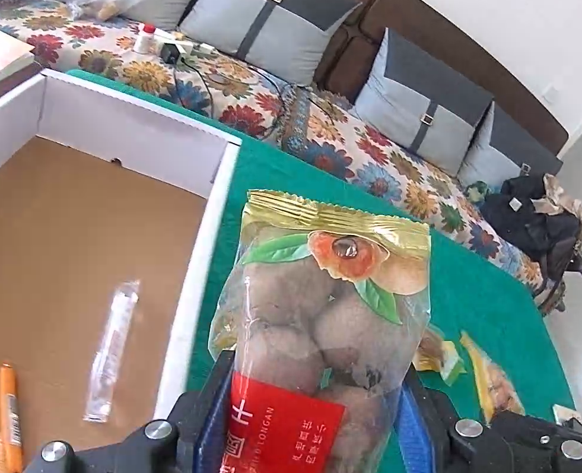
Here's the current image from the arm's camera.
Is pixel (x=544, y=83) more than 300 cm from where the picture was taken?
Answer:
No.
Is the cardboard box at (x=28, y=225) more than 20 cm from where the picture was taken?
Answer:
Yes.
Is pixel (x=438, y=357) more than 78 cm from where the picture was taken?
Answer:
No.
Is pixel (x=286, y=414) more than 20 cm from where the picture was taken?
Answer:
No.
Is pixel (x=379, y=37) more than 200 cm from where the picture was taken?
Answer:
No.
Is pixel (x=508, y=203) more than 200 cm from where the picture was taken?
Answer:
No.
